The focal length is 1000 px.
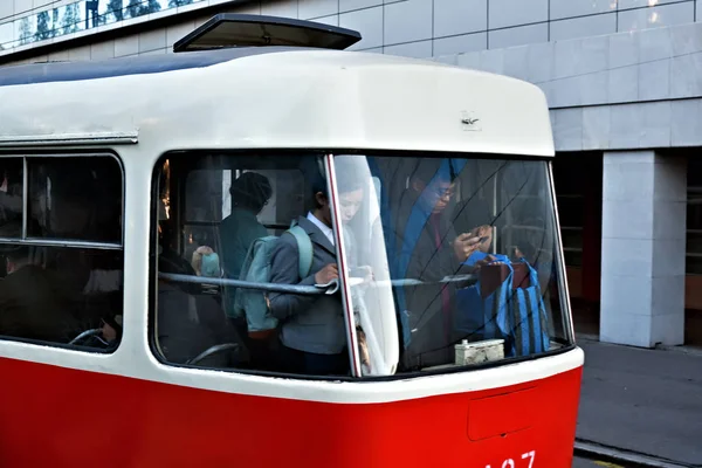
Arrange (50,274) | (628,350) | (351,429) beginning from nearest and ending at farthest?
(351,429), (50,274), (628,350)

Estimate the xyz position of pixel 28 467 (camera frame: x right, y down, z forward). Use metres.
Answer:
(-1.54, 1.12, 4.77)

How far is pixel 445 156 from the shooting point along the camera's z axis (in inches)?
169

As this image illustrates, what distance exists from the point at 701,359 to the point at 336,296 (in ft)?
31.9

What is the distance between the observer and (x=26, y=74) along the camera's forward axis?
5.16m

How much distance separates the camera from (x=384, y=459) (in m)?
3.90

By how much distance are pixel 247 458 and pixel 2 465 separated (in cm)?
156

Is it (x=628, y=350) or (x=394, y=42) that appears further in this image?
(x=394, y=42)

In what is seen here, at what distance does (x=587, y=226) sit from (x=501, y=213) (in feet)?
46.6

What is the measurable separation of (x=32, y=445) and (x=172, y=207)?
1424mm

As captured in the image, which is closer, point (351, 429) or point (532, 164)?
point (351, 429)

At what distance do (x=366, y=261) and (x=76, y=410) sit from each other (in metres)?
1.58

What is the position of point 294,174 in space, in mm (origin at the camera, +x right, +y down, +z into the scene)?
(-232, -241, 4062)

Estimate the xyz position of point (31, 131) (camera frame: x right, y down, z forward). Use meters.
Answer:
(-1.53, -0.49, 4.76)

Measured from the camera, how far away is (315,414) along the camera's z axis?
12.8ft

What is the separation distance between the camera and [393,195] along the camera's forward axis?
13.5 ft

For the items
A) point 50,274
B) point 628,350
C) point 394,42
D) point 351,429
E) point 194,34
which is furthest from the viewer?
point 394,42

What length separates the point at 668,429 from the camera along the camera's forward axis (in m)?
8.82

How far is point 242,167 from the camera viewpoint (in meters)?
4.16

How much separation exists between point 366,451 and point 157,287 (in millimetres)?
1170

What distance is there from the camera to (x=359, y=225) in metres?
4.02

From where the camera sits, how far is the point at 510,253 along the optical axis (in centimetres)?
466

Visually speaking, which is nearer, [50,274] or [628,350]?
[50,274]
